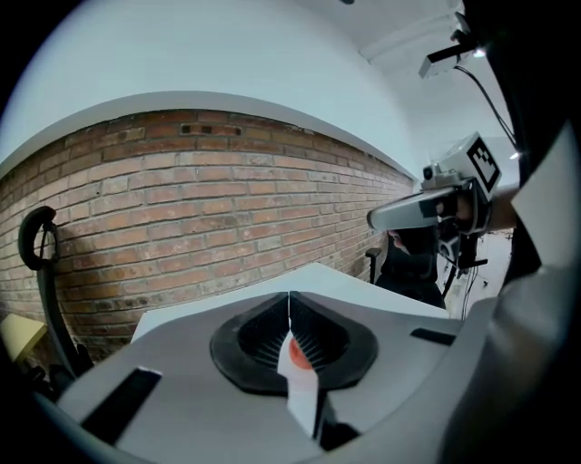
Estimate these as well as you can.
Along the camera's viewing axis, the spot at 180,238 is 37 centimetres out.
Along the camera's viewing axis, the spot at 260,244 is 53 centimetres out.
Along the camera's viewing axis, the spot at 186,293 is 39 centimetres out.
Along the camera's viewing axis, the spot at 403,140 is 119 centimetres out.
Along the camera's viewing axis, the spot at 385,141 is 85 centimetres out.
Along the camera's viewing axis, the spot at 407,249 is 17 centimetres out.
